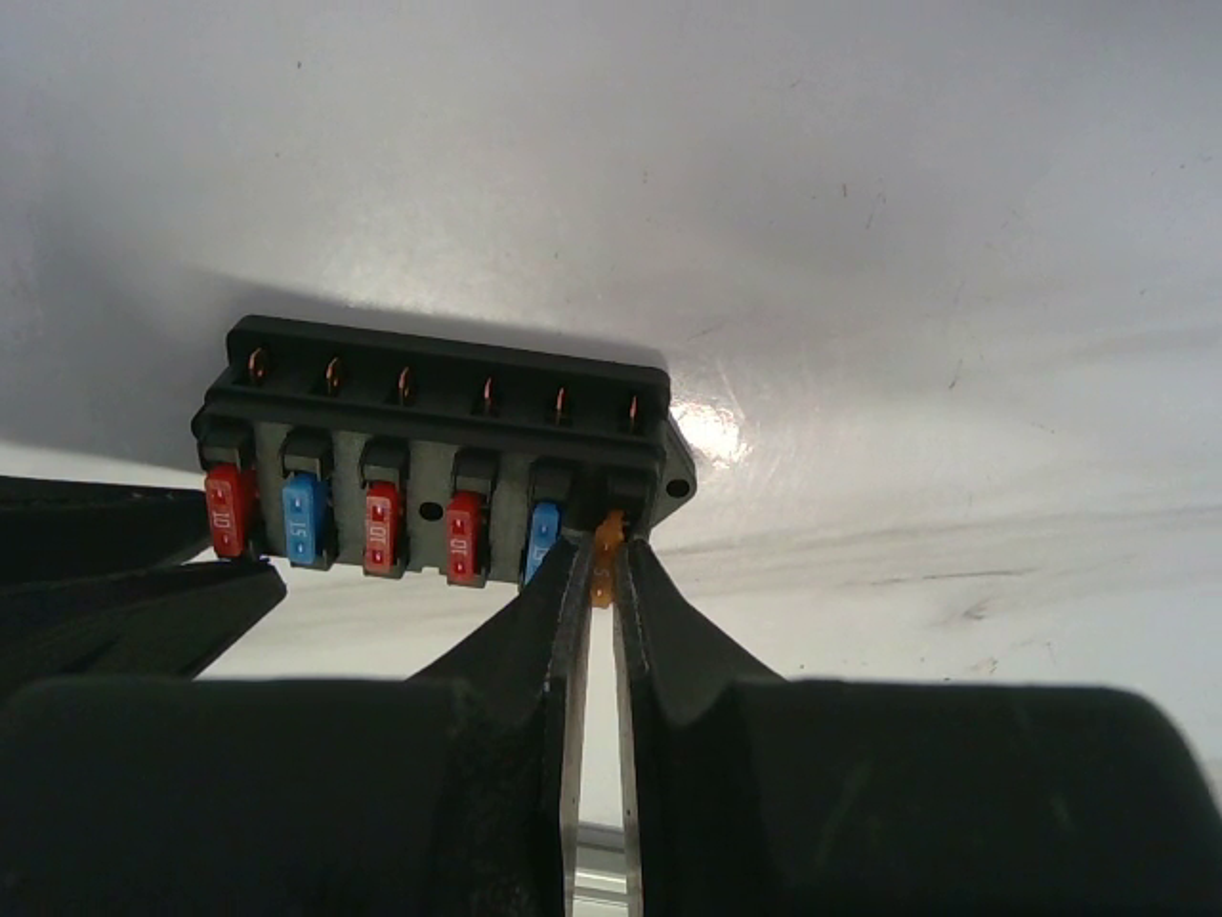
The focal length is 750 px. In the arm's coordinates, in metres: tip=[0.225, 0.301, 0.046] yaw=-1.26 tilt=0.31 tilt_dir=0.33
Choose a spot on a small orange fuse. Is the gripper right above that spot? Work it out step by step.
Small orange fuse: at (608, 535)
Where the gripper would land: (594, 461)
Gap right in the image ≈ 0.004 m
Gap up in the image ≈ 0.005 m (measured in the arm's xy plane; from this camera angle, the point appears below the landing spot)
Image right, in the arm's axes = (cos(yaw), sin(yaw)) = (cos(-1.26), sin(-1.26)) = (0.306, -0.952)
Image up, in the arm's axes = (-sin(yaw), cos(yaw)) = (0.952, 0.306)
Move = gap right · image right + gap up · image up = 0.004 · (0.306, -0.952) + 0.005 · (0.952, 0.306) = (0.006, -0.002) m
Goal = tip + move = (0.225, 0.301) + (0.006, -0.002) = (0.231, 0.299) m
Distance to move = √(0.006² + (-0.002)²) = 0.006 m
Lined up (within 0.02 m)? 0.006 < 0.02, so yes
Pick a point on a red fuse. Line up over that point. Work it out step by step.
Red fuse: at (231, 491)
Where the gripper would land: (594, 461)
Gap right in the image ≈ -0.067 m
Gap up in the image ≈ 0.015 m (measured in the arm's xy plane; from this camera angle, the point appears below the landing spot)
Image right, in the arm's axes = (cos(yaw), sin(yaw)) = (cos(-1.26), sin(-1.26)) = (0.306, -0.952)
Image up, in the arm's axes = (-sin(yaw), cos(yaw)) = (0.952, 0.306)
Move = gap right · image right + gap up · image up = -0.067 · (0.306, -0.952) + 0.015 · (0.952, 0.306) = (-0.006, 0.068) m
Goal = tip + move = (0.225, 0.301) + (-0.006, 0.068) = (0.219, 0.369) m
Distance to move = √((-0.006)² + 0.068²) = 0.068 m
Lined up before moving (within 0.02 m)? 0.068 ≥ 0.02, so no
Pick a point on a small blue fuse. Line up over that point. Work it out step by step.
Small blue fuse: at (302, 488)
Where the gripper would land: (594, 461)
Gap right in the image ≈ -0.054 m
Gap up in the image ≈ 0.016 m (measured in the arm's xy plane; from this camera angle, the point appears below the landing spot)
Image right, in the arm's axes = (cos(yaw), sin(yaw)) = (cos(-1.26), sin(-1.26)) = (0.306, -0.952)
Image up, in the arm's axes = (-sin(yaw), cos(yaw)) = (0.952, 0.306)
Move = gap right · image right + gap up · image up = -0.054 · (0.306, -0.952) + 0.016 · (0.952, 0.306) = (-0.001, 0.056) m
Goal = tip + move = (0.225, 0.301) + (-0.001, 0.056) = (0.224, 0.357) m
Distance to move = √((-0.001)² + 0.056²) = 0.056 m
Lined up before moving (within 0.02 m)? 0.056 ≥ 0.02, so no
